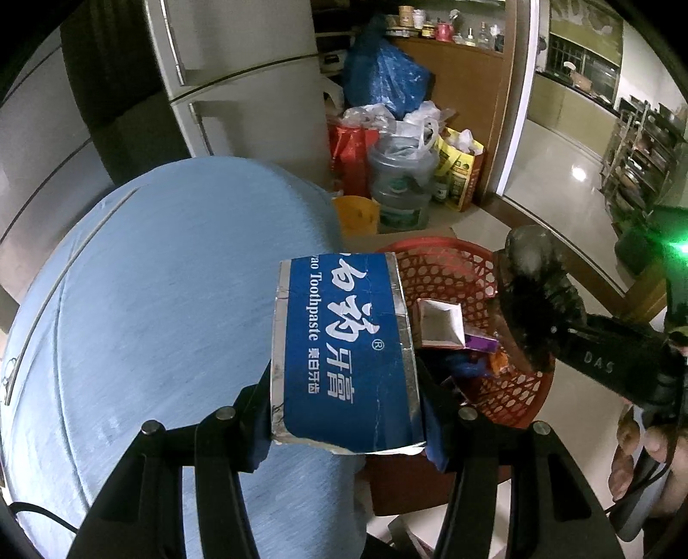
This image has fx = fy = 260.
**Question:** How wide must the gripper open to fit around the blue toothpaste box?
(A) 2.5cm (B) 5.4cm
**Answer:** (B)

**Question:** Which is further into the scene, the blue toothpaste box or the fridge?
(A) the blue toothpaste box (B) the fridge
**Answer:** (B)

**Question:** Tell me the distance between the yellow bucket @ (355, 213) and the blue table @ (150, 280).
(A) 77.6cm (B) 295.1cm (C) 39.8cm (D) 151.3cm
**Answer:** (A)

